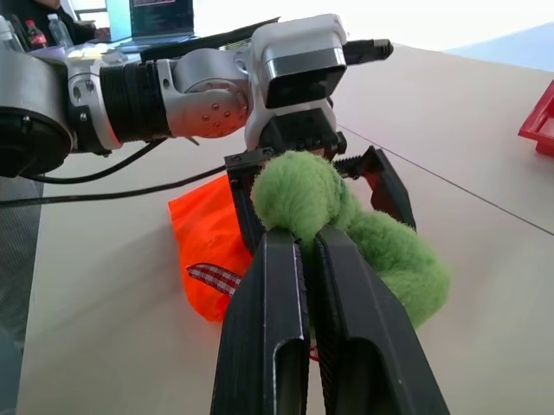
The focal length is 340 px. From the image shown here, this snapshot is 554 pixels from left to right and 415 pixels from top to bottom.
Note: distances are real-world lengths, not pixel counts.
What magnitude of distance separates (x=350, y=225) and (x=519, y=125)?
41.4 centimetres

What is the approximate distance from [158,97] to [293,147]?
0.358ft

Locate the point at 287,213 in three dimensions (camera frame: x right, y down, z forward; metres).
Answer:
(0.004, 0.002, 0.090)

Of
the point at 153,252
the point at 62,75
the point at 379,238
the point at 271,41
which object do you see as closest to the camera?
the point at 379,238

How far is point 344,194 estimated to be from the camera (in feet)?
0.346

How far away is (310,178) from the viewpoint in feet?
0.310

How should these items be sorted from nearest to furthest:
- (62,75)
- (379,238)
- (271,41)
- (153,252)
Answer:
(379,238)
(271,41)
(62,75)
(153,252)

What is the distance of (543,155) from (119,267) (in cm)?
43.1

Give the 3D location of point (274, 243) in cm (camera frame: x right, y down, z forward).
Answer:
(0.1, 0.8, 7.9)

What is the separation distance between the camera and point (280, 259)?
72 mm

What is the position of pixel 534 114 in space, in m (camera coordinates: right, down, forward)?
(0.282, -0.099, 0.360)

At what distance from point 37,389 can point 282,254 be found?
237 millimetres

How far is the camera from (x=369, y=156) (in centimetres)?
21.8

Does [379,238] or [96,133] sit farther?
[96,133]

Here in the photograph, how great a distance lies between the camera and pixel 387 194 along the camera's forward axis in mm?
200

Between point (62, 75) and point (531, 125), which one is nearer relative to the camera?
point (62, 75)

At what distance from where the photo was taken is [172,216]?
1.092 feet

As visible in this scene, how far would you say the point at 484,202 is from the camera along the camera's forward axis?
301mm

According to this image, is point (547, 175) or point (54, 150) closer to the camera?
point (54, 150)

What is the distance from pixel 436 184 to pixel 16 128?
0.341 meters

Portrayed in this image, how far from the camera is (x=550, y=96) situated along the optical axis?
1.195 feet

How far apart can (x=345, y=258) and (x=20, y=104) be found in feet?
0.729

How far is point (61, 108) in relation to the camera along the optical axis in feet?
0.735
